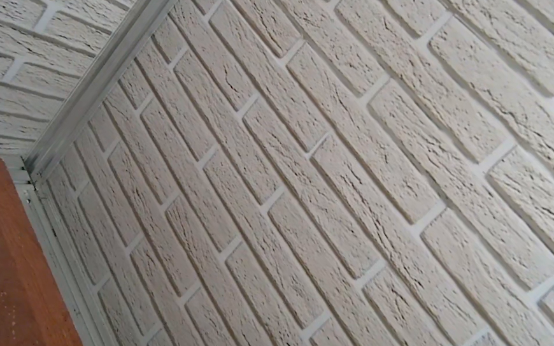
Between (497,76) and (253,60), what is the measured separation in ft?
1.016

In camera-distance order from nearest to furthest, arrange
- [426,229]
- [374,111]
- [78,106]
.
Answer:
[426,229], [374,111], [78,106]

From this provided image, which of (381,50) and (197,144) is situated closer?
(381,50)

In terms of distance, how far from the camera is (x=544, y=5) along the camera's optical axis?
0.397 metres

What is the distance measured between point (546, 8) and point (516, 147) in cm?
13.5

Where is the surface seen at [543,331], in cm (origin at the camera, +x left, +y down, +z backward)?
(-25.4, 13.9, -39.2)

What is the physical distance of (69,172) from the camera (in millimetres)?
762

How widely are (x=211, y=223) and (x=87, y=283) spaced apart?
0.248 metres

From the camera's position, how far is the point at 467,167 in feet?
1.417

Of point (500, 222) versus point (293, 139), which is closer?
point (500, 222)

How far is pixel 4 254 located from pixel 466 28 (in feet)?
2.105

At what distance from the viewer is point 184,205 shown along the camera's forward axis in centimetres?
62.9

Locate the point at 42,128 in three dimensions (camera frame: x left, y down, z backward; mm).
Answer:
(387, -74, -761)

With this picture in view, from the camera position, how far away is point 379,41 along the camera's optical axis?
1.598 feet

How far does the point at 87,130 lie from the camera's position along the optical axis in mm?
744

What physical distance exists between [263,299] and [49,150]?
1.511 feet

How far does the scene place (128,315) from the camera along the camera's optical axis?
26.38 inches

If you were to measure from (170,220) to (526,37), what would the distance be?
505mm

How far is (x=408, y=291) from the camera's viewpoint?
0.463 metres

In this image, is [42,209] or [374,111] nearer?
[374,111]

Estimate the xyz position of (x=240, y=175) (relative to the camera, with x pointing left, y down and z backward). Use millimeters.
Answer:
(46, 1, -583)

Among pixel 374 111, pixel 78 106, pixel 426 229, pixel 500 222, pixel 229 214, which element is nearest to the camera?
pixel 500 222

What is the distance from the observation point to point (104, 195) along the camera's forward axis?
71.3cm
